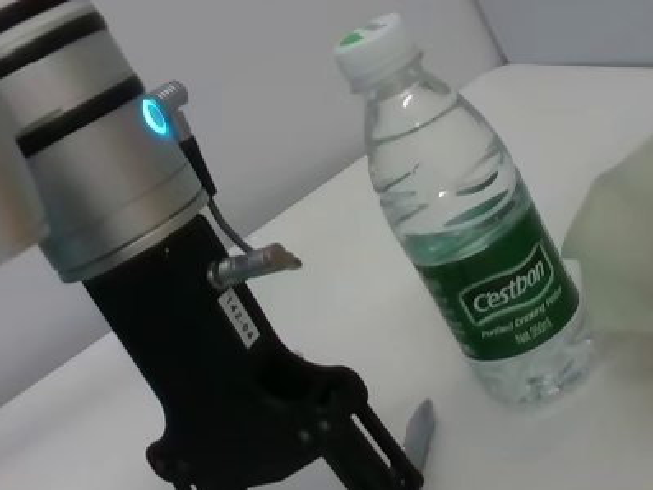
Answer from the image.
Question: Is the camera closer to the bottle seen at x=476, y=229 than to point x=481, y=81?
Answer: Yes.

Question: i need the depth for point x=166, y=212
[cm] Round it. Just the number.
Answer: 33

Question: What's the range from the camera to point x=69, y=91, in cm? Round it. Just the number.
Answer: 31

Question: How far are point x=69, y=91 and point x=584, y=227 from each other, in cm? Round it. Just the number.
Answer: 24

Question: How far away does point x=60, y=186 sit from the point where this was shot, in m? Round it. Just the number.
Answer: 0.31

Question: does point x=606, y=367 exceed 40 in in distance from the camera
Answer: No.

